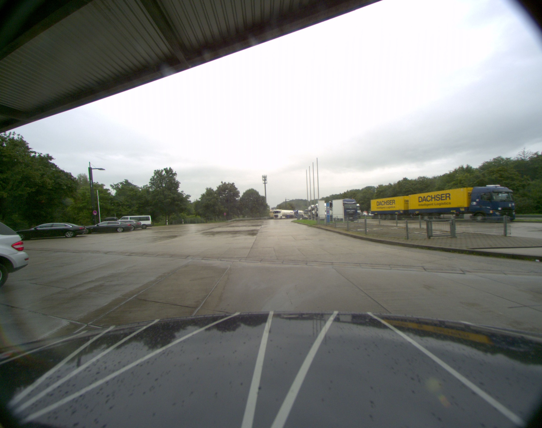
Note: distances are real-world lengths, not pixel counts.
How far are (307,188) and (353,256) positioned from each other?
30.5 metres

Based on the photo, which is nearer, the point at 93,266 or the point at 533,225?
the point at 93,266

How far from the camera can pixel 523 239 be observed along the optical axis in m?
9.54

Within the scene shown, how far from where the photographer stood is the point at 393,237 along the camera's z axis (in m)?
9.97

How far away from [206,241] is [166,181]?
120 ft

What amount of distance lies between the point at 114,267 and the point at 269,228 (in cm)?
1673

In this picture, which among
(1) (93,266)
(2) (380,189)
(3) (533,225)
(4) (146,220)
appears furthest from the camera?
(2) (380,189)

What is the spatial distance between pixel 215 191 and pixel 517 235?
60407 millimetres

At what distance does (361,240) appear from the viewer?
10.8m

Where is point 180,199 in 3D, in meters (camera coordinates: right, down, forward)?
(-21.10, -3.84, 43.90)

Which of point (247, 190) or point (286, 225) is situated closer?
point (286, 225)

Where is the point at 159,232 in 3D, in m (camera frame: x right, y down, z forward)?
(-12.42, 1.85, 20.96)

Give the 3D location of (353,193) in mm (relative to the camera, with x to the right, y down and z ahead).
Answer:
(33330, -9274, 77837)

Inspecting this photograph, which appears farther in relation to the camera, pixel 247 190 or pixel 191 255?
pixel 247 190

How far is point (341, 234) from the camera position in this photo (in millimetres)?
13683

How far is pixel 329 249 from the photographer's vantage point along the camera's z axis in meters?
8.72

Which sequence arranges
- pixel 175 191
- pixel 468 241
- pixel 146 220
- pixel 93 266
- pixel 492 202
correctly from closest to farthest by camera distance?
pixel 93 266
pixel 468 241
pixel 492 202
pixel 146 220
pixel 175 191

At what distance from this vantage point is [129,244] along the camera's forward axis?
12.2 meters

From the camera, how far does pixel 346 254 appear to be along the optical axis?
7.49 meters

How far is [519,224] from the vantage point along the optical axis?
17129 mm

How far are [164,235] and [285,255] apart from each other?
1468 centimetres

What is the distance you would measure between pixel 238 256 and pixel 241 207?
176 feet

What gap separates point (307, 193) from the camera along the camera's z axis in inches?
1440
